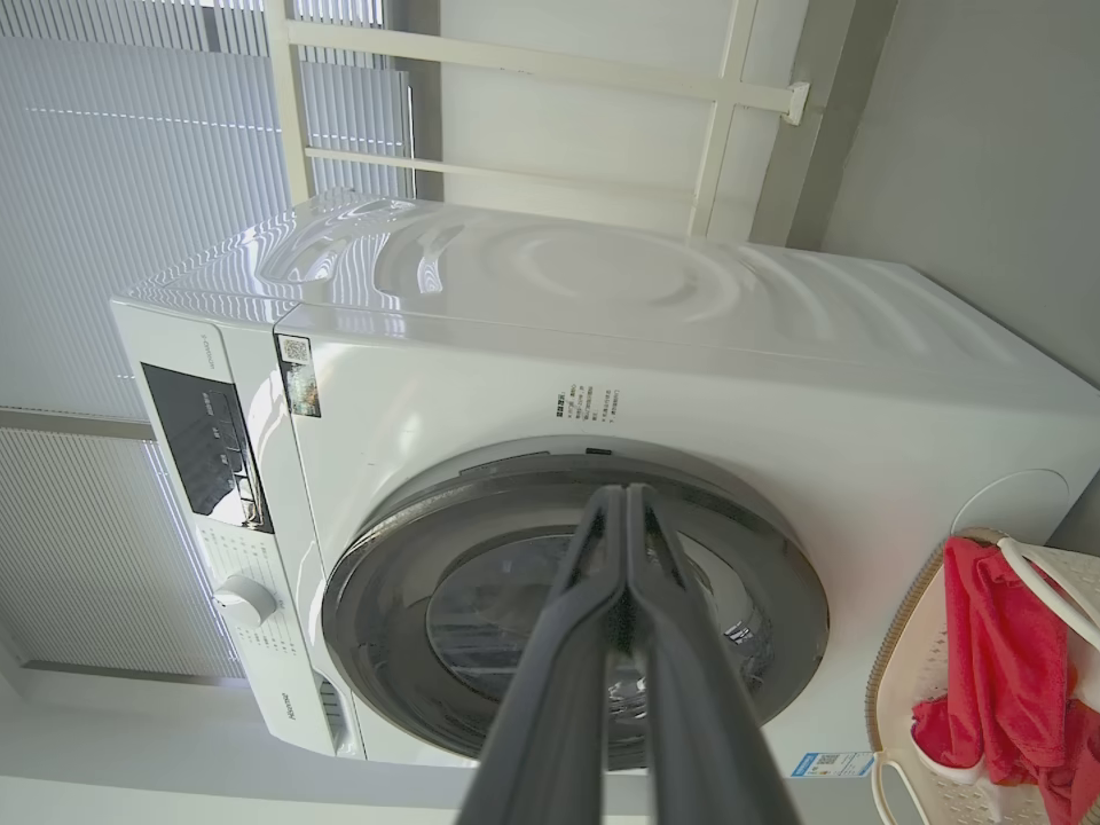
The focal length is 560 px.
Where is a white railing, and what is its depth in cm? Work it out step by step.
Position in the image: (723, 89)
Opposite edges: (280, 118), (800, 118)
Size in the image = 800 - 280 = 520 px
Actual size ≈ 97.7 cm
Distance = focal length * actual size / size in the image = 560 * 97.7 / 520 = 105.2 cm
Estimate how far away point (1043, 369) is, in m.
0.487
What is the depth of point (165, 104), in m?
1.096
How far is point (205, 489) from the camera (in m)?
0.492
